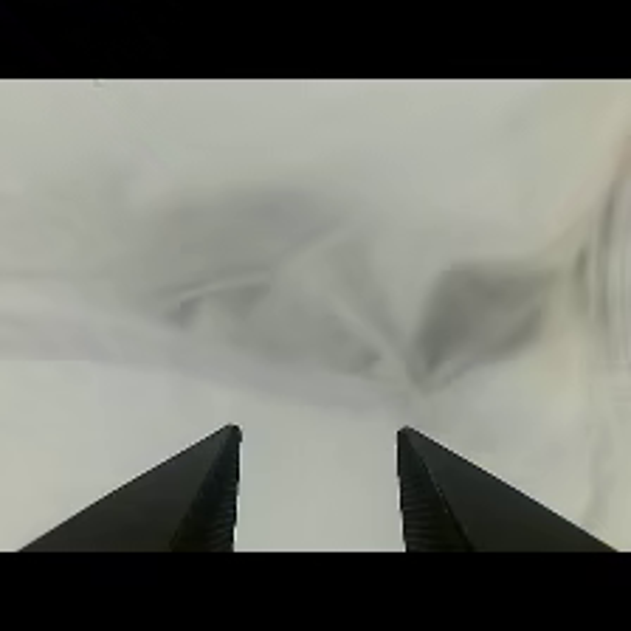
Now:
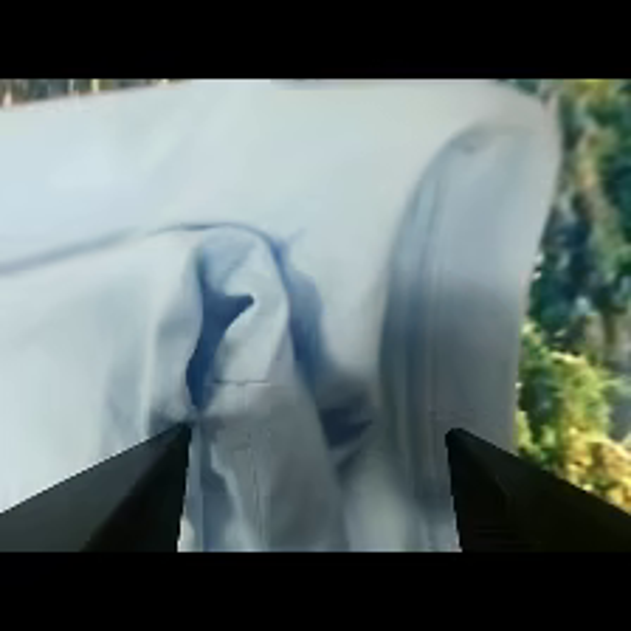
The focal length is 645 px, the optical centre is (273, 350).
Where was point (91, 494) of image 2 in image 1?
on the gripper
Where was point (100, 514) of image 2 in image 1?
on the gripper
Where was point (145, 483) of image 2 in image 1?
on the gripper
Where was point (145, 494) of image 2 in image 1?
on the gripper
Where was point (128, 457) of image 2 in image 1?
on the gripper
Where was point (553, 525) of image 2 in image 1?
on the gripper
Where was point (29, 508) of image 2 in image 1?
on the gripper
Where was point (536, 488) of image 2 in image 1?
on the gripper
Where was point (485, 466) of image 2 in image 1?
on the gripper
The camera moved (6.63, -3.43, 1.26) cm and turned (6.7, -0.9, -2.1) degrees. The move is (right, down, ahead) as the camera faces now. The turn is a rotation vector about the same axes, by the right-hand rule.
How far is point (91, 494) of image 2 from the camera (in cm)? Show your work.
Match in image 1: it moves with the camera, so can't triangulate
Depth ≈ 11.9 cm
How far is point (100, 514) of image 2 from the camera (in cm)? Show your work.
Match in image 1: it moves with the camera, so can't triangulate
Depth ≈ 11.3 cm
